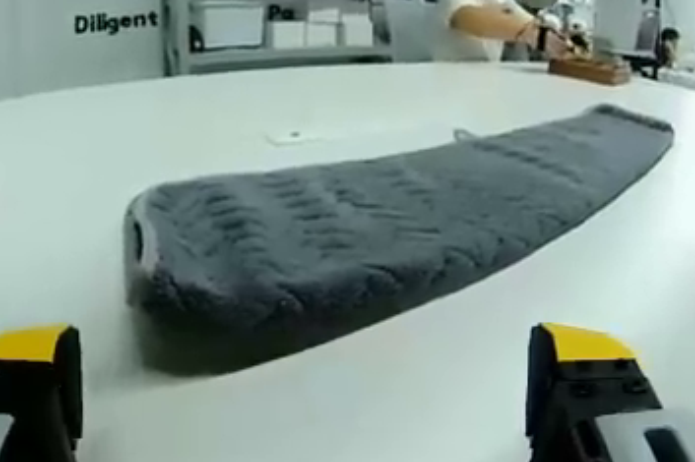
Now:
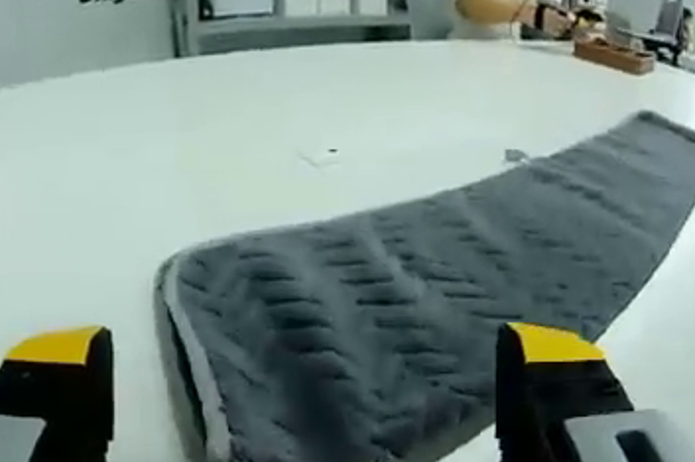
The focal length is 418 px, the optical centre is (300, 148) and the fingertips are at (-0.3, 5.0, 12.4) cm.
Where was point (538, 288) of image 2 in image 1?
[459, 214]
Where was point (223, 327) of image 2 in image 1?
[178, 231]
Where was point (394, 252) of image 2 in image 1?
[331, 189]
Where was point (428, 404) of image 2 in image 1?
[337, 271]
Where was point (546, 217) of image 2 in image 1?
[480, 172]
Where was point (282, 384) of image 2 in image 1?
[217, 261]
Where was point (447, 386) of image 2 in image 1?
[359, 263]
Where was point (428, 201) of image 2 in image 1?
[370, 161]
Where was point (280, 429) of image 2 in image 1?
[206, 277]
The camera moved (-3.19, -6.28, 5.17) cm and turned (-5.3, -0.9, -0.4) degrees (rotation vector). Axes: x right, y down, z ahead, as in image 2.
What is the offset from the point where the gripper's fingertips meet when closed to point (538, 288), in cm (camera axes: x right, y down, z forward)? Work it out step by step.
In image 1: (459, 214)
Lens distortion: too large to triangulate
Depth ≈ 20.8 cm
Right of the camera ≈ 14.1 cm
Down from the camera ≈ 8.3 cm
From the fingertips = (right, down, depth) − fingertips = (14.1, 8.3, 20.8) − (-0.3, 5.0, 12.4) = (14.4, 3.3, 8.4) cm
Between the fingers? no
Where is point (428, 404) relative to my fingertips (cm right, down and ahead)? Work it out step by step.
In image 1: (337, 271)
Lens distortion: too large to triangulate
Depth ≈ 14.1 cm
Right of the camera ≈ 5.2 cm
Down from the camera ≈ 10.4 cm
From the fingertips = (right, down, depth) − fingertips = (5.2, 10.4, 14.1) − (-0.3, 5.0, 12.4) = (5.5, 5.4, 1.7) cm
Between the fingers? no
